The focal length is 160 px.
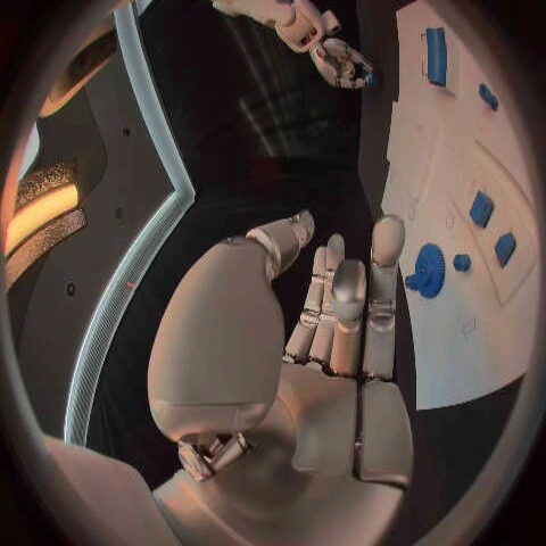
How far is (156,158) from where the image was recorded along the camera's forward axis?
3.431 ft

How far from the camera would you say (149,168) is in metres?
1.010

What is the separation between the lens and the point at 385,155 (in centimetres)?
29.2

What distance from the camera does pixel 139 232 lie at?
1.025 meters

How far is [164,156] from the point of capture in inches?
43.86

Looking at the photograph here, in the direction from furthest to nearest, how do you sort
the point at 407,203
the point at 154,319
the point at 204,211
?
the point at 204,211, the point at 154,319, the point at 407,203

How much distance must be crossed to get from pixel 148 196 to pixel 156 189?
0.096m

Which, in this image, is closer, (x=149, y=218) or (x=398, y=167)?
(x=398, y=167)

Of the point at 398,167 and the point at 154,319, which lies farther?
the point at 154,319

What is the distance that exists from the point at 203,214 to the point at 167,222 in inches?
15.83

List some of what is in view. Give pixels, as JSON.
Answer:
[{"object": "board", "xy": [449, 330]}, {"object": "gear", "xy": [429, 270]}]

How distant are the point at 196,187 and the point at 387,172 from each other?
5.777 feet

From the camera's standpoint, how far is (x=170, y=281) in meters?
0.961

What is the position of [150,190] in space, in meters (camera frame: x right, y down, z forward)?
(-1.137, -0.609, 1.065)

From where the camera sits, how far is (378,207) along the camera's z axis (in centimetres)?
40.3

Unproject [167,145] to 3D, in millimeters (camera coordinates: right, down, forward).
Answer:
(-1071, -1032, 1119)

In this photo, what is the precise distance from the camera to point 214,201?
1.269 meters

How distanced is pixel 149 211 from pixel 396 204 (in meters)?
1.664
